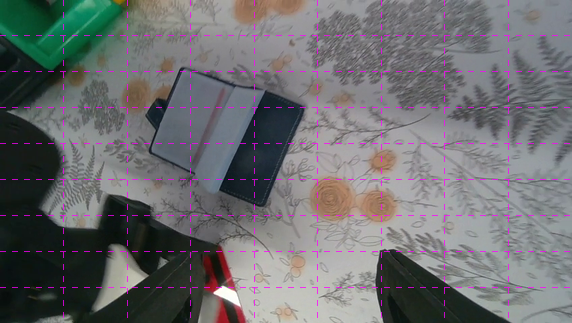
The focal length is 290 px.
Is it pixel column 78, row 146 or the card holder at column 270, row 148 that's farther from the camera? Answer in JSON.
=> {"answer": "pixel column 78, row 146"}
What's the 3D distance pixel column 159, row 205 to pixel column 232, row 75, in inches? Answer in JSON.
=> {"answer_in": 6.4}
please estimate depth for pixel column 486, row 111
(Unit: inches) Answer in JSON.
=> {"answer_in": 9.1}
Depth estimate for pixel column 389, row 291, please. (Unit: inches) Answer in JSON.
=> {"answer_in": 3.5}
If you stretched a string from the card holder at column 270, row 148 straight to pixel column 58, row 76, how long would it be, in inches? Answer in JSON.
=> {"answer_in": 12.8}
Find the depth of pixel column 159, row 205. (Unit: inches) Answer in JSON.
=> {"answer_in": 12.4}
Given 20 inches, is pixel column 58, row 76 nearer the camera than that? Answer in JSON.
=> {"answer": true}
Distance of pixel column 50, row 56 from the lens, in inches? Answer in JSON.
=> {"answer_in": 13.4}
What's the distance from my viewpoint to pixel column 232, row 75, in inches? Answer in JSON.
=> {"answer_in": 12.0}
